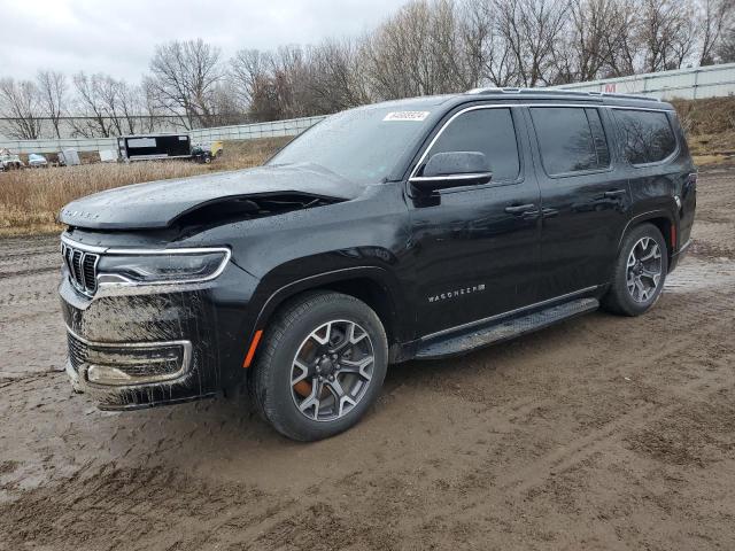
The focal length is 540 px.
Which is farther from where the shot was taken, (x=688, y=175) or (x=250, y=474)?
(x=688, y=175)

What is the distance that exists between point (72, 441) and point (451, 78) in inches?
2098

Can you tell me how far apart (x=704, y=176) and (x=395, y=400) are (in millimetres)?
17886

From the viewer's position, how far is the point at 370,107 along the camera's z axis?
4398 millimetres

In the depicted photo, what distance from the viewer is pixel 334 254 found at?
3.04m

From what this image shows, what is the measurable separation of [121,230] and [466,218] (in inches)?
82.6

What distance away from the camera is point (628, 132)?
16.1 ft

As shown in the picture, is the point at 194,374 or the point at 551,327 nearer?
the point at 194,374

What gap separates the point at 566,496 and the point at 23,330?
5.26 metres

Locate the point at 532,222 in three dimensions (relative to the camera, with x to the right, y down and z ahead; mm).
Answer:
(1211, -392, 3965)

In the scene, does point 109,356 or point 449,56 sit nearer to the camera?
point 109,356

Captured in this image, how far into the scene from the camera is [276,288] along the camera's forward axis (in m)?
2.87

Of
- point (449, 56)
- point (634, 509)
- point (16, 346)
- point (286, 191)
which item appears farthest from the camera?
point (449, 56)

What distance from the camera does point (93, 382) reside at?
2.75 meters

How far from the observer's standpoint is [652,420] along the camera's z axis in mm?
3271

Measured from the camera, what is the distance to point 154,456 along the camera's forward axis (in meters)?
3.12

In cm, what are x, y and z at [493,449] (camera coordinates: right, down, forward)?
(71, 98, 305)

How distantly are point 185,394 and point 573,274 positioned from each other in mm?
3140

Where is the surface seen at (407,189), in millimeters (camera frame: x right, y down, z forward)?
(248, -535, 3373)

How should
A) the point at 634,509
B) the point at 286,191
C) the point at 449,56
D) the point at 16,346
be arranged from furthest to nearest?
the point at 449,56 > the point at 16,346 > the point at 286,191 > the point at 634,509

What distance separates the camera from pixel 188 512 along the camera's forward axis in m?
2.62

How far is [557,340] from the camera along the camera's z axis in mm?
4660

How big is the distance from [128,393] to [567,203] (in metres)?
3.34
